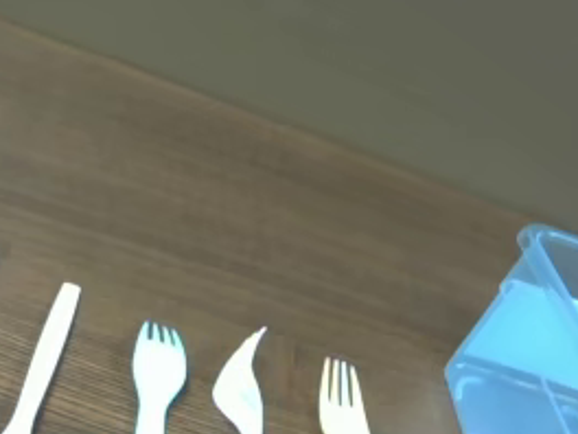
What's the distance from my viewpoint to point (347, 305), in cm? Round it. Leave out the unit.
45

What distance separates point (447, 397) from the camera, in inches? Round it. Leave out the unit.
16

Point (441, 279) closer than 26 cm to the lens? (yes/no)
No

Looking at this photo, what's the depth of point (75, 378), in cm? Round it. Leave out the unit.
31

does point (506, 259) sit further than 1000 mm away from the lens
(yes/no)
No

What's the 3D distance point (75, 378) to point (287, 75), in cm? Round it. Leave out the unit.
38

